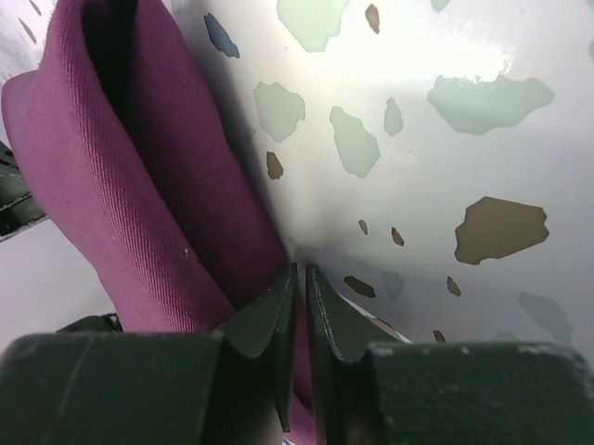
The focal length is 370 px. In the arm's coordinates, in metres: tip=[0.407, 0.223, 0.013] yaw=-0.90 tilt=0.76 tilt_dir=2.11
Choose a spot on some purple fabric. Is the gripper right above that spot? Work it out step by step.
Purple fabric: at (126, 161)
Where the gripper would land: (304, 268)
Gap right in the image ≈ -0.024 m
Gap up in the image ≈ 0.063 m
Image right, in the arm's axes = (cos(yaw), sin(yaw)) = (cos(-0.90), sin(-0.90)) = (0.622, -0.783)
Image up, in the arm's axes = (-sin(yaw), cos(yaw)) = (0.783, 0.622)
Move = gap right × image right + gap up × image up = -0.024 × (0.622, -0.783) + 0.063 × (0.783, 0.622) = (0.034, 0.058) m
New position = tip + move = (0.407, 0.223) + (0.034, 0.058) = (0.441, 0.281) m
Distance to move = √(0.034² + 0.058²) = 0.067 m
Lined up (within 0.02 m)? 0.067 ≥ 0.02, so no
